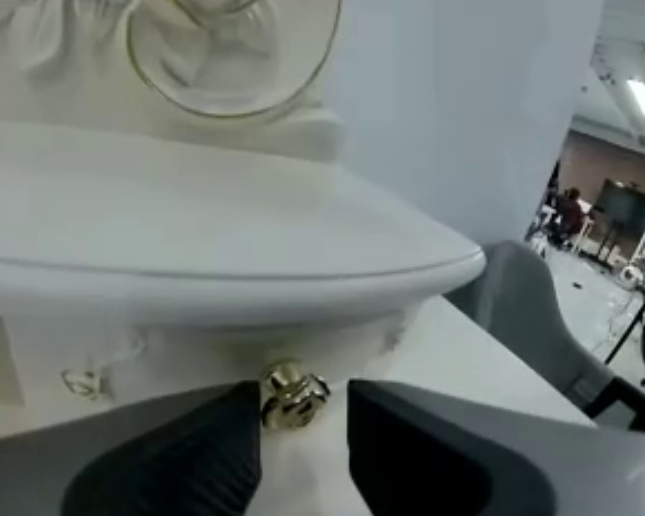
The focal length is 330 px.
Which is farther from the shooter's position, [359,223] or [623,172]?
[623,172]

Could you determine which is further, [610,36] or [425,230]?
[610,36]

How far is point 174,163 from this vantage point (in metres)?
0.14

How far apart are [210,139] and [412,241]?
0.412ft

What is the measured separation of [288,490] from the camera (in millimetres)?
122

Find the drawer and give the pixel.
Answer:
(176, 354)

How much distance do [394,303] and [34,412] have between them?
0.474 feet

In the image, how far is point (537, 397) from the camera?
0.21 metres

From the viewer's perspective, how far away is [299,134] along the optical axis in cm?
20.4

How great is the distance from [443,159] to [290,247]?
0.29m

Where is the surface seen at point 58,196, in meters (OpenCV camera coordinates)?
(-0.077, -0.016, 0.082)

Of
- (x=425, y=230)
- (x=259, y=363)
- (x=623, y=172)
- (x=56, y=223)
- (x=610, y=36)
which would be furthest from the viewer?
(x=623, y=172)

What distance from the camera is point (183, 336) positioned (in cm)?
10.3

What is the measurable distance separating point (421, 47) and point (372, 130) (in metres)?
0.09

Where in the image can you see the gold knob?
(292,401)

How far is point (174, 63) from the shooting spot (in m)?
0.15

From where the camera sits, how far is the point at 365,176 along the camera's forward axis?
29.3 centimetres

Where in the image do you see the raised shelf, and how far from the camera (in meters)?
(56,239), 0.065 meters

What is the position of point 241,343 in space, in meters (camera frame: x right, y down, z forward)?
(-0.028, 0.030, 0.113)

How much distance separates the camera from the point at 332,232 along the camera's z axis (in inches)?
4.69
